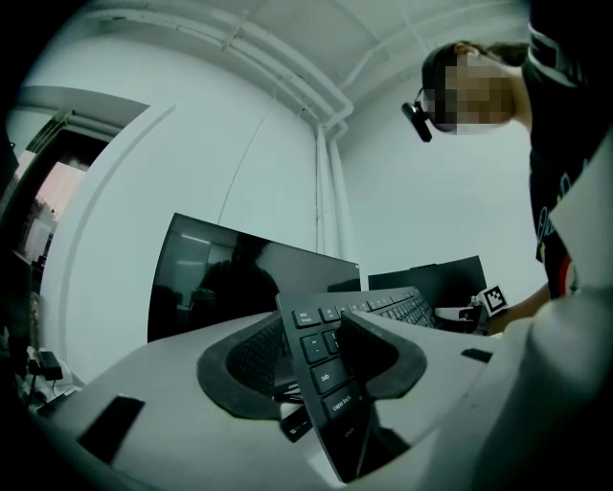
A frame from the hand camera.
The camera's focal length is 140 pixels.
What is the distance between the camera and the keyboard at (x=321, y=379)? 6.9 cm
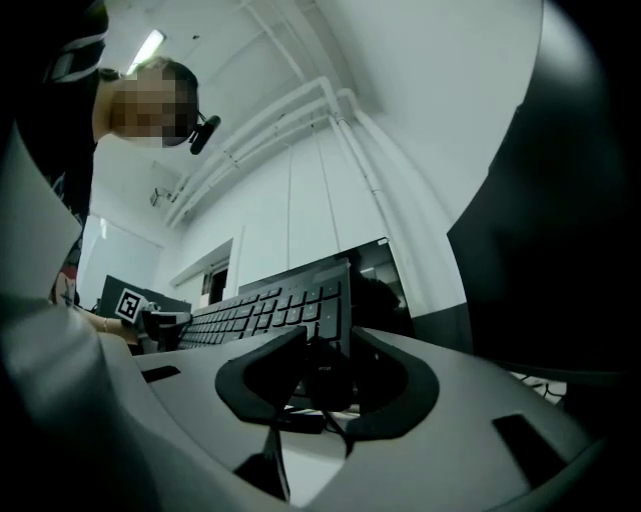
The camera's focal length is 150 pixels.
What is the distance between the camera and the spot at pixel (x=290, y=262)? 82.3 cm
